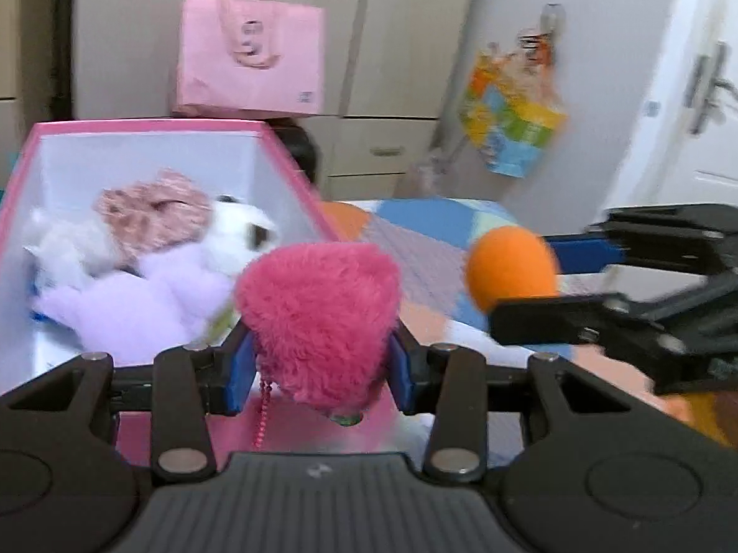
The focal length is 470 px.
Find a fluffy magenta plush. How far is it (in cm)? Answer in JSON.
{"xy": [318, 307], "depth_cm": 13.2}
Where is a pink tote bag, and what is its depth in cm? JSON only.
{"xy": [249, 57], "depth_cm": 95.6}
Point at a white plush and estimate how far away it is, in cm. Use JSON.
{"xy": [242, 234], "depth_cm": 33.8}
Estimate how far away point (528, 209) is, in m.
1.07
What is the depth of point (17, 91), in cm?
97.3
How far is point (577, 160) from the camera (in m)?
0.92
